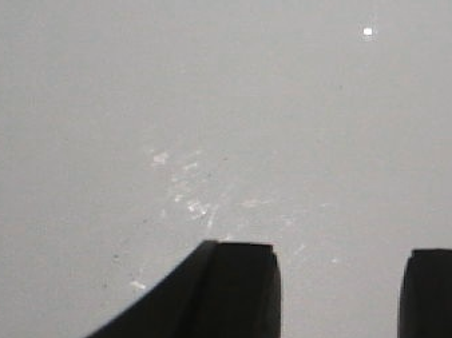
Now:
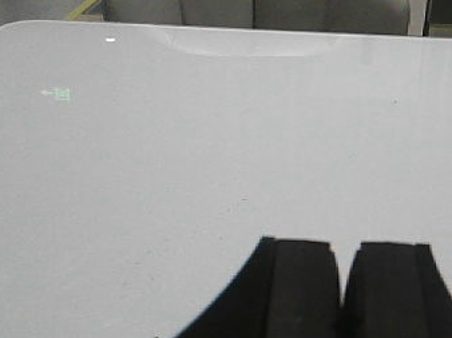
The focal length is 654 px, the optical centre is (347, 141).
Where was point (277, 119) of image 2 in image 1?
[263, 26]
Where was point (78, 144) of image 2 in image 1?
[47, 73]
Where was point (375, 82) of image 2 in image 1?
out of view
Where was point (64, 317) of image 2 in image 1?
[51, 326]
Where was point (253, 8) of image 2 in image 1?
out of view
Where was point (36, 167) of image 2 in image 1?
[5, 110]
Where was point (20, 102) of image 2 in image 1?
out of view
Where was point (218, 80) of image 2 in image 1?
out of view
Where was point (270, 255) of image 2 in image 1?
on the gripper
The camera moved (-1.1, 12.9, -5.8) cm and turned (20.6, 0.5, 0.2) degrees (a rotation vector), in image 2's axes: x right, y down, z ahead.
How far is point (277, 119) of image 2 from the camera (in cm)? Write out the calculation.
In image 1: (263, 26)
Lens distortion: small
With the camera's turn undone = (263, 26) rotated by (-20.6, -0.5, -0.2) degrees = (257, 264)
Disparity in y = 264 - 119 = 145 px
Pixels from centre = 264 - 141 = 123 px
Depth = (focal length · move down - pixels from centre · move ahead) / disparity = (654 · 12.9 - 123 · (-5.8)) / 145 = (8436.6 - (-713.4)) / 145 = 9150 / 145 = 63.1 cm
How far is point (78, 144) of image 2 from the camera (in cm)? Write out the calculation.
In image 1: (47, 73)
Lens distortion: small
With the camera's turn undone = (47, 73) rotated by (-20.6, -0.5, -0.2) degrees = (32, 313)
Disparity in y = 313 - 144 = 169 px
Pixels from centre = 313 - 141 = 172 px
Depth = (focal length · move down - pixels from centre · move ahead) / disparity = (654 · 12.9 - 172 · (-5.8)) / 169 = (8436.6 - (-997.6)) / 169 = 9434.2 / 169 = 55.8 cm
